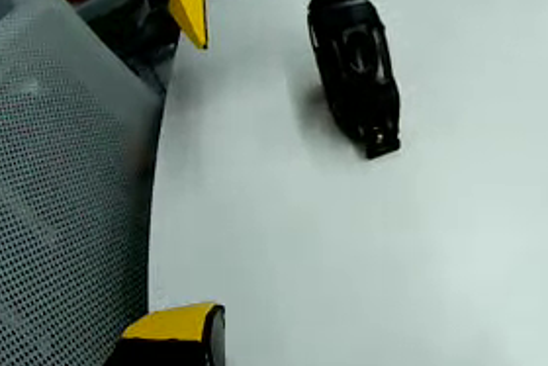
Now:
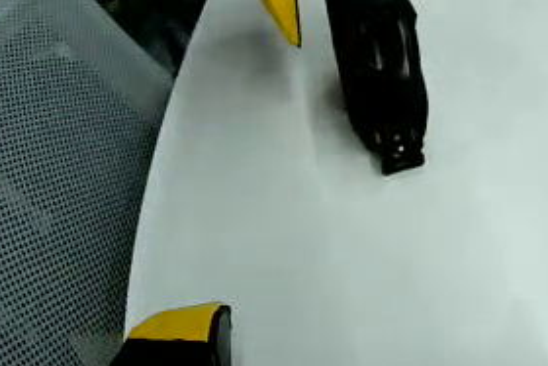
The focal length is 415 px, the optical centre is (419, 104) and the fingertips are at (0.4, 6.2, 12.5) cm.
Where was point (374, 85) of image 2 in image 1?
[356, 83]
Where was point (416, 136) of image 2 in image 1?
[392, 125]
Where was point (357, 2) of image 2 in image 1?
[336, 19]
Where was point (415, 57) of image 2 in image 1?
[387, 61]
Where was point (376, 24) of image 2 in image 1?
[356, 35]
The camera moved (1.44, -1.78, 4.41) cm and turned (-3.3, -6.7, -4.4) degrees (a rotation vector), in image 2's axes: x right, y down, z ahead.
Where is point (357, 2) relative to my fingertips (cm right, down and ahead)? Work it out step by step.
Same point in image 1: (336, 19)
Lens distortion: small
Without the rotation = (336, 19) rotated by (3.3, 6.7, 4.4) degrees = (392, -9)
Parallax in x = 392 - 357 = 35 px
Pixels from centre = 392 - 419 = -27 px
Depth = (focal length * move right - pixels from centre * move ahead) / parallax = (415 * 1.44 - (-27) * 4.41) / 35 = (597.6 - (-119.07)) / 35 = 716.67 / 35 = 20.5 cm
Right of the camera ≈ -3.2 cm
Down from the camera ≈ -5.2 cm
Offset = (right, down, depth) - fingertips = (-3.2, -5.2, 20.5) - (0.4, 6.2, 12.5) = (-3.6, -11.4, 8.0) cm
If I closed now, would that point be between the fingertips? no
